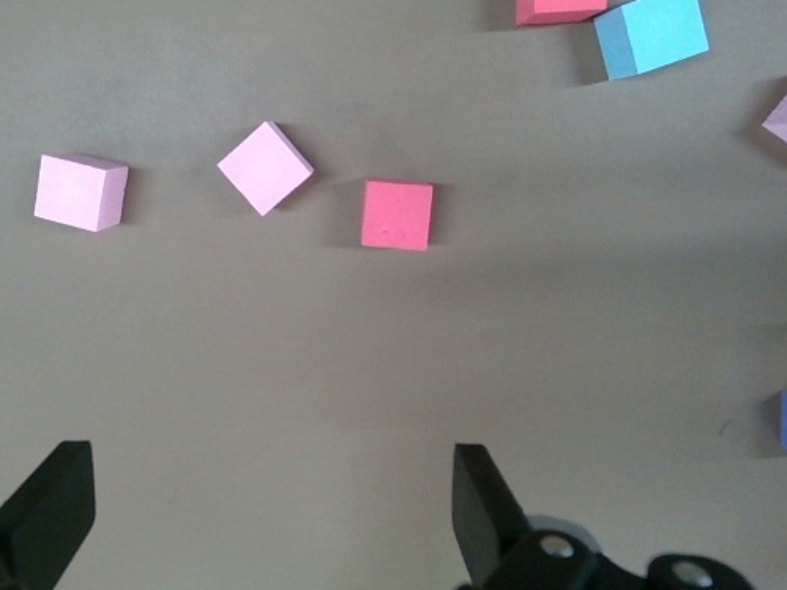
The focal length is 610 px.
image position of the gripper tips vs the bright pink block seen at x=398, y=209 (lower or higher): lower
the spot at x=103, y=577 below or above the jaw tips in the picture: below
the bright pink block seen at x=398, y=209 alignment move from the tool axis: right by 0.09 metres, up by 0.06 metres
